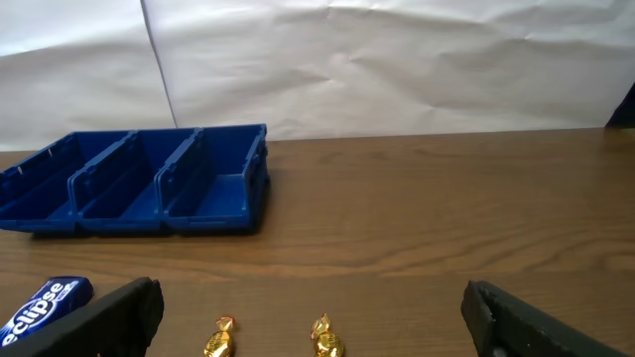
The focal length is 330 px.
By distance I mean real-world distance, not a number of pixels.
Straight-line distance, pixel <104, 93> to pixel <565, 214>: 71.5 centimetres.
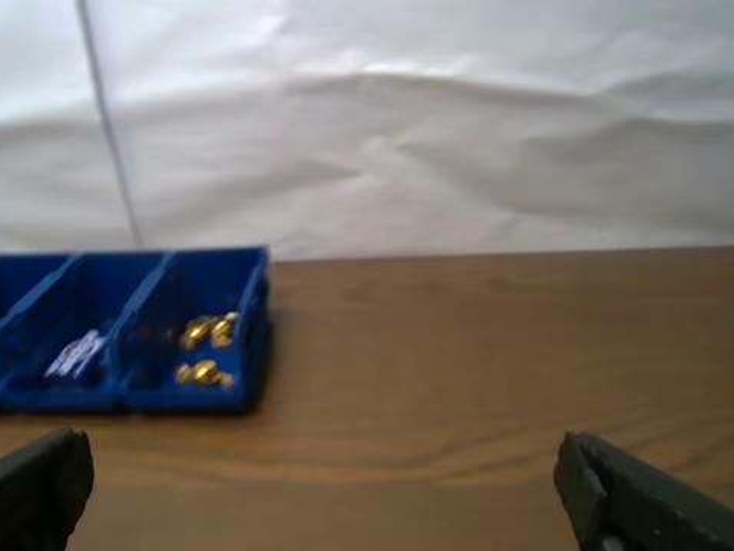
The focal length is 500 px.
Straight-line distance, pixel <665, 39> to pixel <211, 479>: 58.4 centimetres.
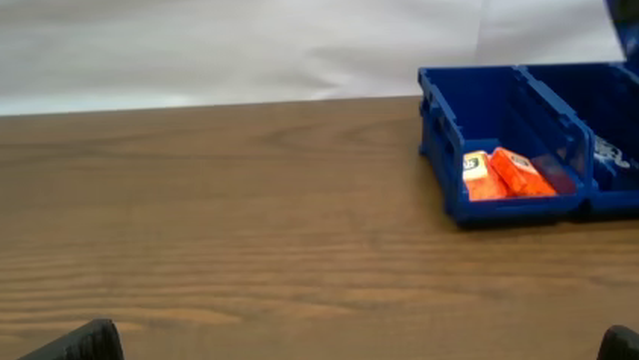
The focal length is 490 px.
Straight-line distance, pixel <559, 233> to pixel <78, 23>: 53.4 centimetres.
